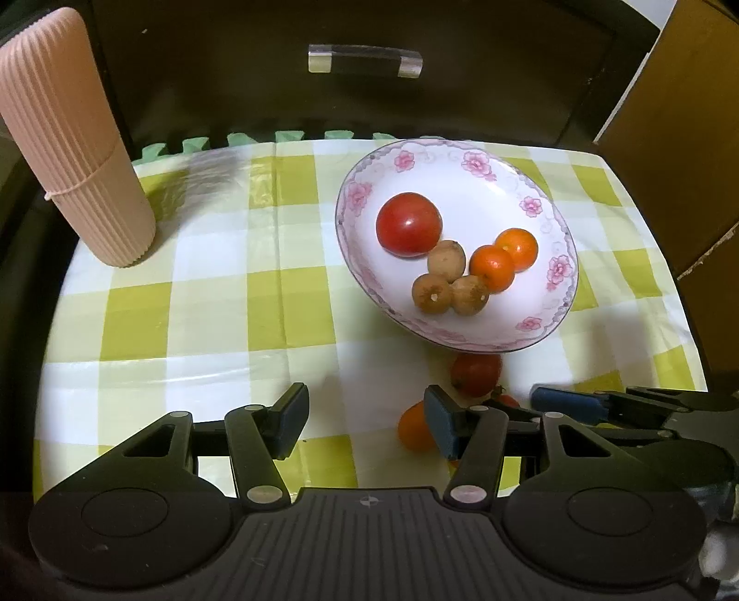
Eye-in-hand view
Prompt: How far does the point at (305, 143) sit from the point at (224, 133), in centimetres? Tell me briefly.
Response: Around 8.1 centimeters.

Prompt: Between the point at (243, 52) and the point at (424, 93), what's the distance, in centimetres? Tell me briefly.
Response: 16.1 centimeters or so.

Prompt: When you look at this picture and think about how far things are from the camera, which would you say is nearer, the point at (424, 93) or the point at (82, 254)? Tell me briefly.
Response: It looks like the point at (82, 254) is nearer.

Prompt: What's the distance from my viewpoint to the point at (224, 133), in centimetres? Tell me briefly.
Response: It's roughly 27.3 centimeters from the lens.

Prompt: Taking depth into account, what's the distance between the point at (193, 411) and the point at (420, 261), in centimetres? Tell me briefly.
Response: roughly 17.8 centimeters

Prompt: I'm checking: the point at (243, 52) further than 32 centimeters from the camera? Yes or no?
Response: No

